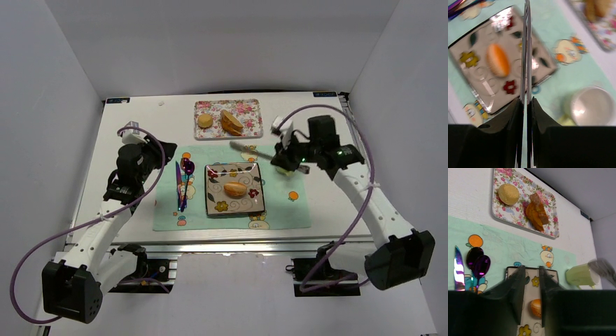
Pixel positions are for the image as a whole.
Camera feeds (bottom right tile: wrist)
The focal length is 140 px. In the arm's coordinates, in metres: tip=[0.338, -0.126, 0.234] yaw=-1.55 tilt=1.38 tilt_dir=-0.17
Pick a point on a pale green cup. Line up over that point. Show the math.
Pale green cup: at (580, 274)
Going straight down, the gripper lands at: (463, 289)
Offset right in the picture ≈ 0.357 m
Offset up in the picture ≈ 0.086 m
Picture right, in the arm's axes = (cos(yaw), sin(yaw)) = (cos(-1.55), sin(-1.55)) = (0.021, -1.000)
Picture up, in the arm's axes = (-sin(yaw), cos(yaw)) = (1.000, 0.021)
Move = offset right × picture right + offset up × picture up = 0.357 × (0.021, -1.000) + 0.086 × (1.000, 0.021) = (0.093, -0.355) m
Target = tip + move = (0.338, -0.126) + (0.093, -0.355) = (0.431, -0.481) m
Distance to move = √(0.093² + (-0.355)²) = 0.367 m
Lined up to begin with (within 0.02 m)? 0.367 ≥ 0.02, so no
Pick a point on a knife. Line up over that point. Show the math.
Knife: at (459, 271)
Going straight down, the gripper lands at: (463, 289)
Offset right in the picture ≈ -0.016 m
Offset up in the picture ≈ 0.037 m
Picture right, in the arm's axes = (cos(yaw), sin(yaw)) = (cos(-1.55), sin(-1.55)) = (0.021, -1.000)
Picture up, in the arm's axes = (-sin(yaw), cos(yaw)) = (1.000, 0.021)
Move = offset right × picture right + offset up × picture up = -0.016 × (0.021, -1.000) + 0.037 × (1.000, 0.021) = (0.037, 0.017) m
Target = tip + move = (0.338, -0.126) + (0.037, 0.017) = (0.375, -0.109) m
Distance to move = √(0.037² + 0.017²) = 0.041 m
Lined up to begin with (within 0.02 m)? 0.041 ≥ 0.02, so no
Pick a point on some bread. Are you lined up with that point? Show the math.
Bread: at (536, 307)
Going straight down, the gripper lands at: (463, 289)
Offset right in the picture ≈ 0.180 m
Offset up in the picture ≈ -0.030 m
Picture right, in the arm's axes = (cos(yaw), sin(yaw)) = (cos(-1.55), sin(-1.55)) = (0.021, -1.000)
Picture up, in the arm's axes = (-sin(yaw), cos(yaw)) = (1.000, 0.021)
Move = offset right × picture right + offset up × picture up = 0.180 × (0.021, -1.000) + (-0.030) × (1.000, 0.021) = (-0.026, -0.181) m
Target = tip + move = (0.338, -0.126) + (-0.026, -0.181) = (0.312, -0.307) m
Distance to move = √((-0.026)² + (-0.181)²) = 0.183 m
Lined up (within 0.02 m)? 0.183 ≥ 0.02, so no
